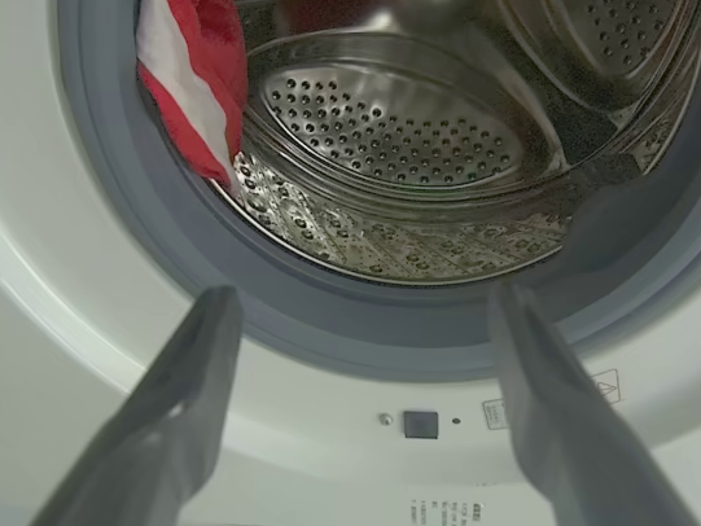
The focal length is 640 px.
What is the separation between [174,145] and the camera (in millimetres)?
388

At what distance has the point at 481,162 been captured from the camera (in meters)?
0.734

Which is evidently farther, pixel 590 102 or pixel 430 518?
pixel 590 102

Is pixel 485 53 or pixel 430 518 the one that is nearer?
pixel 430 518

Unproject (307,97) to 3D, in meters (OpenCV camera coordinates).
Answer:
(-0.047, -0.183, 0.712)

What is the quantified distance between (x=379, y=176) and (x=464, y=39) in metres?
0.186

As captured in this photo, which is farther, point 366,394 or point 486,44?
point 486,44

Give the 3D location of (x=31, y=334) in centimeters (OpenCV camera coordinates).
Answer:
(-19.2, 4.3, 38.9)

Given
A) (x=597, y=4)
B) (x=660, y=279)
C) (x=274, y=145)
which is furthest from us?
(x=274, y=145)

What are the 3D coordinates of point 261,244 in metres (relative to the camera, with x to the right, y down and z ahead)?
(-0.058, -0.012, 0.420)

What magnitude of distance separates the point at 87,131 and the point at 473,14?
0.436 meters

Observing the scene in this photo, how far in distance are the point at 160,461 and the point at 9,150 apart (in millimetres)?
321

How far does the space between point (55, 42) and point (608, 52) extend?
1.652 ft

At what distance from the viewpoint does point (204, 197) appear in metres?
0.404

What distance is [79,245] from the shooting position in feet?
1.226

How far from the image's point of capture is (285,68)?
2.286 ft

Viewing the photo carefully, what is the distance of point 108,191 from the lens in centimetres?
34.9

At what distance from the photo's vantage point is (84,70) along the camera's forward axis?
316 millimetres

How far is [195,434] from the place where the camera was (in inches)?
3.41

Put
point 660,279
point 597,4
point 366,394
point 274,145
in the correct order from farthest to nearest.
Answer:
point 274,145 → point 597,4 → point 366,394 → point 660,279

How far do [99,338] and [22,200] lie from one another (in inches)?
3.78

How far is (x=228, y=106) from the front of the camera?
43.8cm

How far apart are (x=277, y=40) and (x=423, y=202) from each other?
0.248 m
